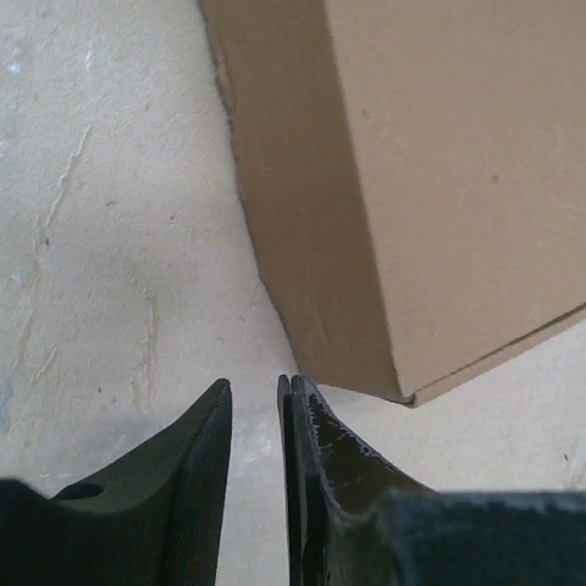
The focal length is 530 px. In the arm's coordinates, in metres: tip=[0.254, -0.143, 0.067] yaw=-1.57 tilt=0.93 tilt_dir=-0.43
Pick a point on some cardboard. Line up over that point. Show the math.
Cardboard: at (451, 125)
Where the gripper would land: (197, 358)
Error right in the image ≈ 0.063 m
Error up in the image ≈ 0.080 m
Image right, in the arm's axes = (cos(yaw), sin(yaw)) = (cos(-1.57), sin(-1.57)) = (0.001, -1.000)
Image up, in the arm's axes = (-sin(yaw), cos(yaw)) = (1.000, 0.001)
Move = error right × image right + error up × image up = 0.063 × (0.001, -1.000) + 0.080 × (1.000, 0.001) = (0.080, -0.063) m
Goal = tip + move = (0.254, -0.143) + (0.080, -0.063) = (0.334, -0.206) m
Length of the move = √(0.080² + (-0.063)²) = 0.102 m
Lined up before moving (within 0.02 m)? 0.102 ≥ 0.02, so no
